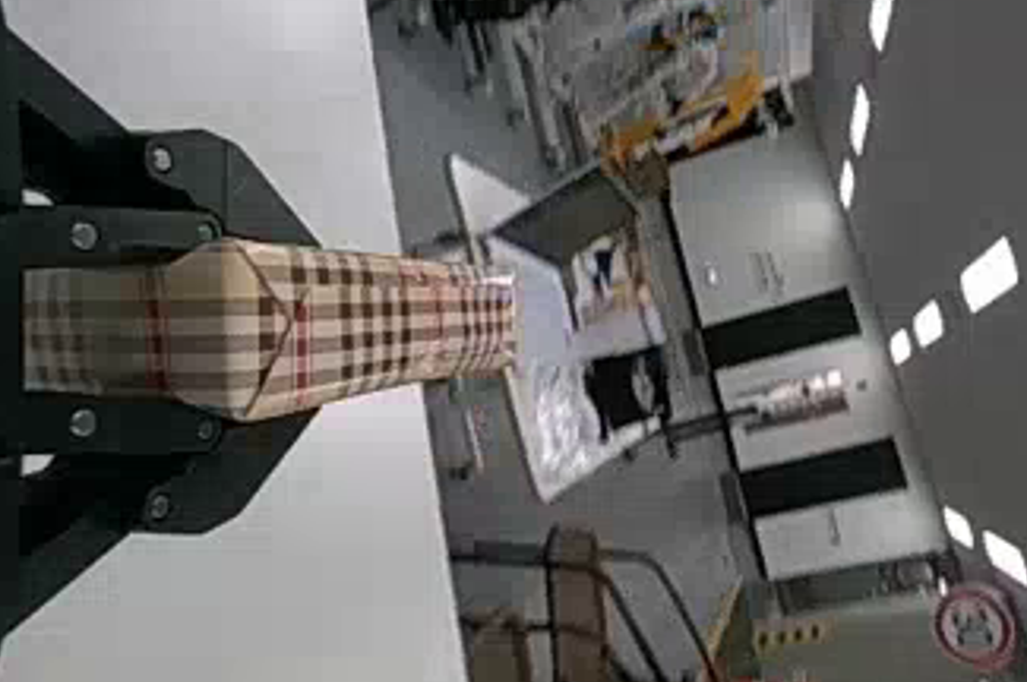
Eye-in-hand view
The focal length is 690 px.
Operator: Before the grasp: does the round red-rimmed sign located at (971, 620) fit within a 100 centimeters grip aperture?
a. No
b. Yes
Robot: b. Yes
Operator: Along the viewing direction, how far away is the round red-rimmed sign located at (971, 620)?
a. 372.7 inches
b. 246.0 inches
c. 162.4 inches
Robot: c. 162.4 inches
